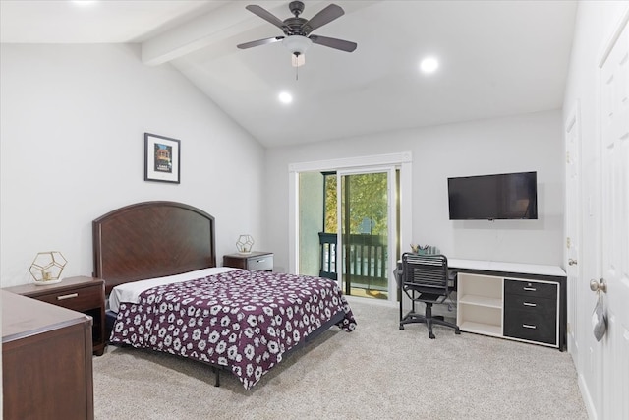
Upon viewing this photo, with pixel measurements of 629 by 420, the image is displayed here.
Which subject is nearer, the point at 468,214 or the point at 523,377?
the point at 523,377

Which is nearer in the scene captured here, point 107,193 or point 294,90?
point 107,193

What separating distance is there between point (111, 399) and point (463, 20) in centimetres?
398

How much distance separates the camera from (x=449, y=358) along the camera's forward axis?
3.12 metres

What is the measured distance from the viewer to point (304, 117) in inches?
194

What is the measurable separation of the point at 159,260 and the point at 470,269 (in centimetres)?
342

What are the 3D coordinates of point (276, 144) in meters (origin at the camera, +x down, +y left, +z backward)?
(-1.05, 0.60, -5.73)

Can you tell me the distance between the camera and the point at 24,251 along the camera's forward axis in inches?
123

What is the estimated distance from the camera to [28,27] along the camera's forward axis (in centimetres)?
277

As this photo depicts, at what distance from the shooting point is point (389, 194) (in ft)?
15.9

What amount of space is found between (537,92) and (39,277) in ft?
16.7

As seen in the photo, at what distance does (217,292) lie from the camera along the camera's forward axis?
3160 mm

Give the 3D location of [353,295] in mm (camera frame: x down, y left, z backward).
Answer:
(1260, -572, -5285)

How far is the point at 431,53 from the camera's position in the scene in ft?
11.4

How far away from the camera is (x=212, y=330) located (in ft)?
8.69

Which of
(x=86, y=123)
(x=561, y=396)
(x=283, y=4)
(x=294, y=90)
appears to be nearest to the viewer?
(x=561, y=396)

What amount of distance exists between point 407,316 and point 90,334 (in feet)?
10.7

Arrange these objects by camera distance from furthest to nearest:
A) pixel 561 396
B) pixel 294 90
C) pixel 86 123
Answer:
pixel 294 90, pixel 86 123, pixel 561 396

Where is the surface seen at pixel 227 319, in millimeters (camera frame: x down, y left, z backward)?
(796, 635, -2617)

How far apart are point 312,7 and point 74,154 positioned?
8.67ft

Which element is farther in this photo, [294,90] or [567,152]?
[294,90]

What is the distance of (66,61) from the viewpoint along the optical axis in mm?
3408

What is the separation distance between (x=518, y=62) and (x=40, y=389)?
13.5 ft
